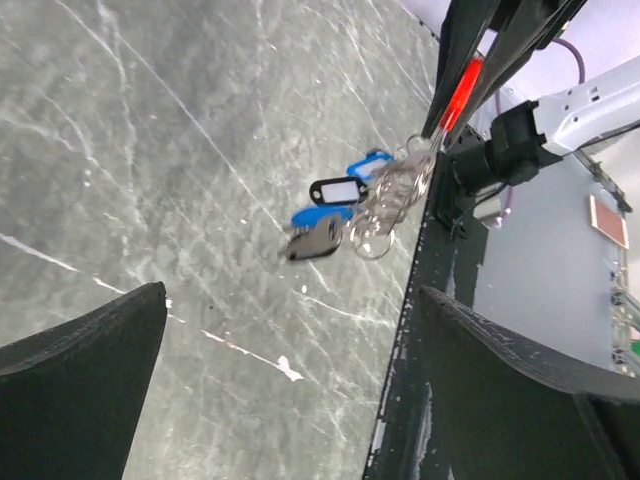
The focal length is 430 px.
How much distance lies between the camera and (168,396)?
13.93 inches

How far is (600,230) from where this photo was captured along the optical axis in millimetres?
896

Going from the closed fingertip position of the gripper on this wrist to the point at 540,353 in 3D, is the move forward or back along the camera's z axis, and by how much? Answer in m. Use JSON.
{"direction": "back", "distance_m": 0.059}

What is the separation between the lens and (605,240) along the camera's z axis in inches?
35.77

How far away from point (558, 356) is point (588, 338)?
0.816 meters

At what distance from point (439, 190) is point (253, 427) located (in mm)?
406

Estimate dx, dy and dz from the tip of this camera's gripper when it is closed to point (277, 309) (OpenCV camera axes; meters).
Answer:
(-0.033, 0.051, 0.284)

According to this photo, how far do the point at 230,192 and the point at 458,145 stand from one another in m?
0.393

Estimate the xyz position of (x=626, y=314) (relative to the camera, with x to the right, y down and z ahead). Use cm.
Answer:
(60.3, 14.7, 85.9)

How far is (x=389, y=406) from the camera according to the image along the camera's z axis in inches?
18.95

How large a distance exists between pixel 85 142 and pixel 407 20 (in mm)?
547

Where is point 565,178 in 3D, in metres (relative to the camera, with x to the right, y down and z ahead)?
(0.492, -0.123, 0.875)

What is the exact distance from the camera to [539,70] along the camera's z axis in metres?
0.790

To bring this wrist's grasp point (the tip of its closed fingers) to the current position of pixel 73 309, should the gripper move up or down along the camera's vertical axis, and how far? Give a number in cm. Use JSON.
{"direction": "down", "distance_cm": 3.6}

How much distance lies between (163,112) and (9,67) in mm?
126

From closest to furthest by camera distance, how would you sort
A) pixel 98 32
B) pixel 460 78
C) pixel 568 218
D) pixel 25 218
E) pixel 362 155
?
pixel 460 78
pixel 25 218
pixel 98 32
pixel 362 155
pixel 568 218

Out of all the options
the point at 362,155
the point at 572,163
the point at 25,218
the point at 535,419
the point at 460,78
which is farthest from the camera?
the point at 572,163

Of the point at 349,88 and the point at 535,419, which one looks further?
the point at 349,88

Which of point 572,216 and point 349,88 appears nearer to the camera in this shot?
point 349,88

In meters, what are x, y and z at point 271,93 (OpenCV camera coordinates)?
(-0.056, -0.169, 0.498)

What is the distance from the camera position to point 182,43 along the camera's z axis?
446 mm

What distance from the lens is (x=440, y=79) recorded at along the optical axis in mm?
252

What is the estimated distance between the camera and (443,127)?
0.734ft

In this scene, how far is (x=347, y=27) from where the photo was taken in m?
0.605

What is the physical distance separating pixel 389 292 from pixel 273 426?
0.690 ft

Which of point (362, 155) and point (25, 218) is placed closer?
point (25, 218)

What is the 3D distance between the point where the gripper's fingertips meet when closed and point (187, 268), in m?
0.266
